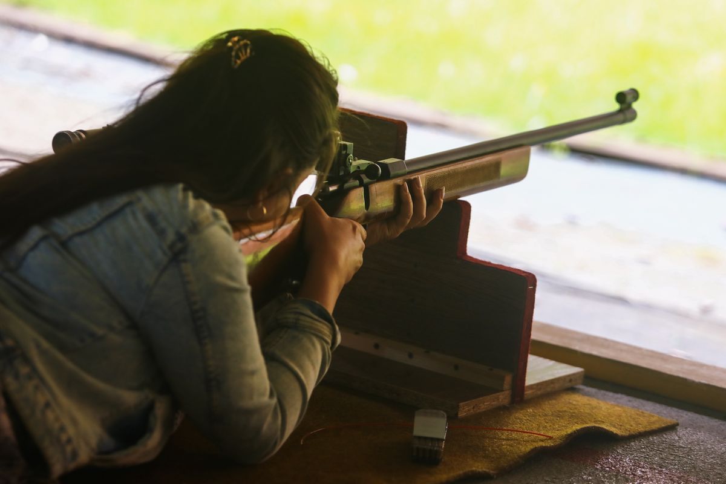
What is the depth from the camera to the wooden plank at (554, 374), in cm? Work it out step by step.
Opposite edges: (525, 377), (583, 377)
True size parallel to the image plane ≈ 8.1 cm
Size in the image = 583 - 525 = 58 px
Focal length ≈ 4520 px
Distance from the camera = focal length × true size / size in the image = 4520 × 8.1 / 58 = 631.2 cm
